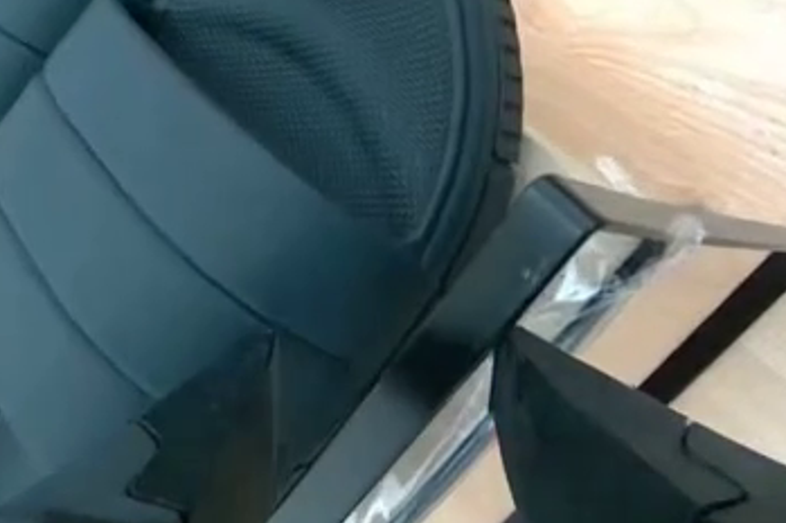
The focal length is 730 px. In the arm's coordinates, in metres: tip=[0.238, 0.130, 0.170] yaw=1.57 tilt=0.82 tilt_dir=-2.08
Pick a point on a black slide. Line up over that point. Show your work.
Black slide: at (215, 183)
Where the gripper would land: (382, 360)
Error right in the picture ≈ -0.035 m
Error up in the picture ≈ 0.028 m
Picture right, in the arm's axes = (cos(yaw), sin(yaw)) = (cos(1.57), sin(1.57)) = (0.001, 1.000)
Picture up, in the arm's axes = (-sin(yaw), cos(yaw)) = (-1.000, 0.001)
Move = error right × picture right + error up × picture up = -0.035 × (0.001, 1.000) + 0.028 × (-1.000, 0.001) = (-0.028, -0.035) m
Goal = tip + move = (0.238, 0.130) + (-0.028, -0.035) = (0.210, 0.095) m
Distance to move = √((-0.028)² + (-0.035)²) = 0.045 m
Lined up to begin with (within 0.02 m)? 0.045 ≥ 0.02, so no
